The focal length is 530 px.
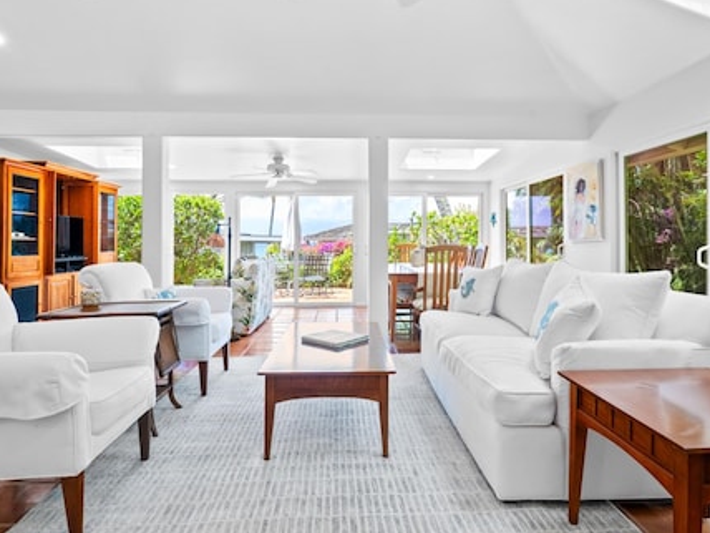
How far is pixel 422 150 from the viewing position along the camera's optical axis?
6771 millimetres

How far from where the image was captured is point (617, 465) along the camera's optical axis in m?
2.04

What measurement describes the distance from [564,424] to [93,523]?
183 cm

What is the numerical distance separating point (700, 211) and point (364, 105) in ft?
9.68

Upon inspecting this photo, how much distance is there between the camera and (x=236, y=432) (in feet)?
9.55

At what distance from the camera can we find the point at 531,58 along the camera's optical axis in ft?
14.6

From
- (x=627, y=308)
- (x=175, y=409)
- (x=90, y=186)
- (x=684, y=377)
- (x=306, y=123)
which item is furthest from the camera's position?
(x=90, y=186)

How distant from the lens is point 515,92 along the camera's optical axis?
191 inches

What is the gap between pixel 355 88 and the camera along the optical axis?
484 cm

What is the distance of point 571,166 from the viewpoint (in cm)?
550

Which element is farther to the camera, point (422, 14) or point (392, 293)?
point (392, 293)

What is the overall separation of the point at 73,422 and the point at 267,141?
15.8ft

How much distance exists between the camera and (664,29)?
11.3 ft

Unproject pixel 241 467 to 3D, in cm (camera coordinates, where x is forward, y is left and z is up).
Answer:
(245, 53, -94)

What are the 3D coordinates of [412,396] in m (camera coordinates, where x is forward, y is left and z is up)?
(3.55, -0.39, -0.88)

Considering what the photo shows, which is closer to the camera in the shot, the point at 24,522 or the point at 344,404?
the point at 24,522

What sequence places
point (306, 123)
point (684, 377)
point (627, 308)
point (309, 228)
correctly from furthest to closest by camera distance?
point (309, 228) → point (306, 123) → point (627, 308) → point (684, 377)

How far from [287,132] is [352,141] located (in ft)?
4.01

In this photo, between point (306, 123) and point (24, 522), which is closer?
point (24, 522)

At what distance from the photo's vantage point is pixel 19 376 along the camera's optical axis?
178 cm

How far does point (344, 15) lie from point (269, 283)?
381cm

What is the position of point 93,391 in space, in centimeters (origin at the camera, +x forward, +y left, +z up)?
(213, 104, -50)

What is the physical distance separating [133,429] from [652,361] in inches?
107
